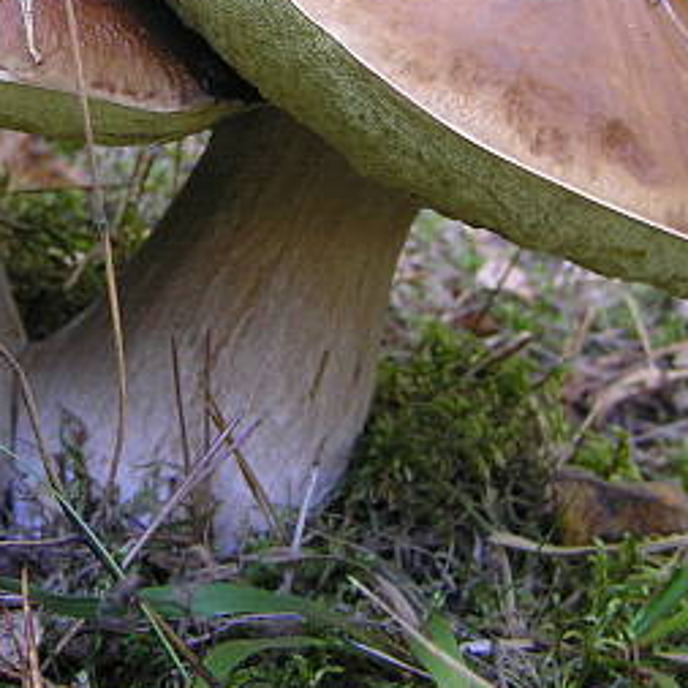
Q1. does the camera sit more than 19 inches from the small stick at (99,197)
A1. No

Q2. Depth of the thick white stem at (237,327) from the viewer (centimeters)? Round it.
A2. Maybe 34 centimeters.

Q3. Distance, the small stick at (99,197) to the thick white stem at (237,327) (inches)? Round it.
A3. My estimate is 3 inches.

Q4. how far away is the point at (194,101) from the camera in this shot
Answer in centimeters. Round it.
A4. Around 29 centimeters.

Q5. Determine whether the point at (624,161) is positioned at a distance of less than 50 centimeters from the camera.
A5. Yes

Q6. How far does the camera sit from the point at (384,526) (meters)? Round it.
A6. About 0.36 meters from the camera.

